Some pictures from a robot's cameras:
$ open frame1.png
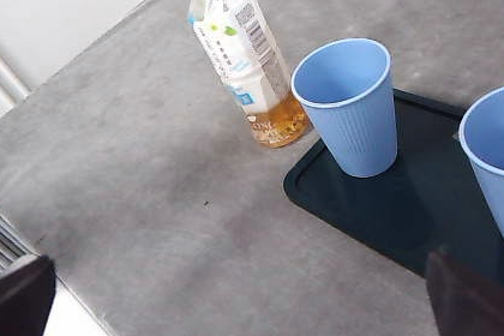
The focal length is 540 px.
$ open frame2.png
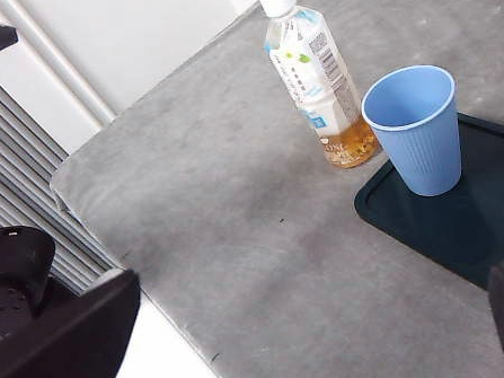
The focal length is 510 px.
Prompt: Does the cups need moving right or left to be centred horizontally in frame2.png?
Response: Left

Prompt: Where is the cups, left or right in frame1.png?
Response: Right

